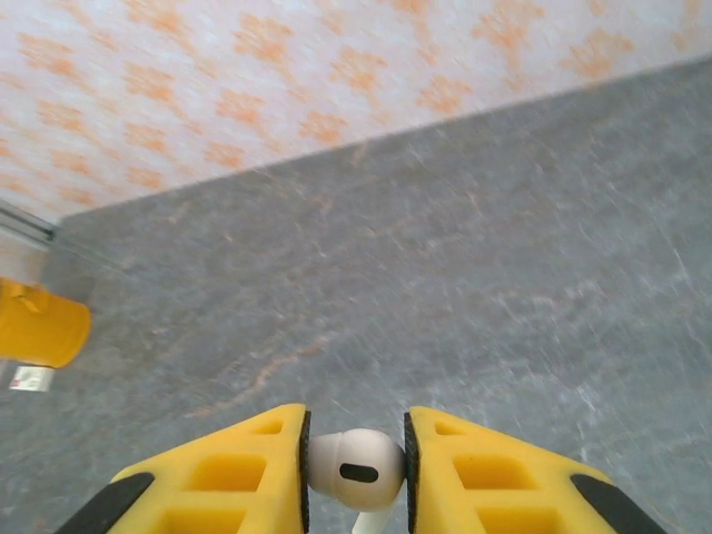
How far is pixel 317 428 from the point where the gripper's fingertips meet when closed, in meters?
0.332

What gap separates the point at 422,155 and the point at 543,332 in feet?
0.755

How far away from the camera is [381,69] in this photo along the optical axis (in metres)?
0.431

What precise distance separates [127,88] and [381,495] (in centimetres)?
51.7

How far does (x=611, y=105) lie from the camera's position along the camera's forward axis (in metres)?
0.416

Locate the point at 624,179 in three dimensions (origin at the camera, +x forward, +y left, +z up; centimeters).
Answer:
(38.1, -23.4, 7.4)

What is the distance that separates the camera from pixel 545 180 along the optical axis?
410mm

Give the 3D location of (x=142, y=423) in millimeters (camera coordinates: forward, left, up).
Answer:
(482, 243, -179)

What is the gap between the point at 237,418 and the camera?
43.8 cm

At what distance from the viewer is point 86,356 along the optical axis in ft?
1.851

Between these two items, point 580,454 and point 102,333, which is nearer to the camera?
point 580,454

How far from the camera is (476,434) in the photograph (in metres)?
0.076

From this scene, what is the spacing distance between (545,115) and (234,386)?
1.396ft

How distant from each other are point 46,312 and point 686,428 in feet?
2.163

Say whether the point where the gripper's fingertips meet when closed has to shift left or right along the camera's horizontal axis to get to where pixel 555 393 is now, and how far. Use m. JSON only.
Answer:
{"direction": "right", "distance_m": 0.151}

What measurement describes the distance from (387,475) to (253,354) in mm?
398

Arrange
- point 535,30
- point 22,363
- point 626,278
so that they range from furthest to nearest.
point 22,363, point 535,30, point 626,278

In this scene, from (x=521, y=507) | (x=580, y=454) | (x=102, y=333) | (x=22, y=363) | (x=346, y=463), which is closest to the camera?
(x=521, y=507)

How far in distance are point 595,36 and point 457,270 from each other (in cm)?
24.4

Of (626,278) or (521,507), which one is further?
(626,278)

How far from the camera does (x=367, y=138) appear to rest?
1.707 ft

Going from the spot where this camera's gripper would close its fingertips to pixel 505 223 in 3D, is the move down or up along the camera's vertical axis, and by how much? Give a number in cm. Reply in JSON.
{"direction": "up", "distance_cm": 7.3}

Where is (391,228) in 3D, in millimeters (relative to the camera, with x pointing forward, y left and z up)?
(457, -32, 36)

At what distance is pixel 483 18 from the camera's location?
376mm

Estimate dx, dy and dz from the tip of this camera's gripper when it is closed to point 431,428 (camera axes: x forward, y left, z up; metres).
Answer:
(-0.015, -0.012, 0.005)

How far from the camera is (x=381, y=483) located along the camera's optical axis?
85mm

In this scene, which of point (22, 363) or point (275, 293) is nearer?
point (275, 293)
